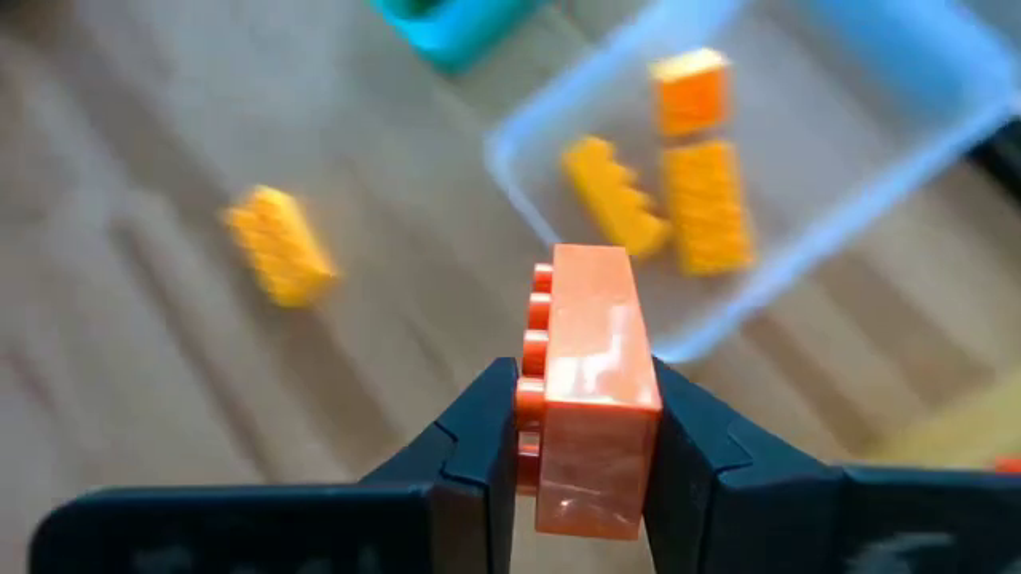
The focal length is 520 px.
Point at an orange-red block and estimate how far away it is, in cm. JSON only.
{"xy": [591, 343], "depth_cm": 9.3}
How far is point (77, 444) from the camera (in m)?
0.32
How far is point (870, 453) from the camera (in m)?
0.25
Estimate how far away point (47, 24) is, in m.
0.36
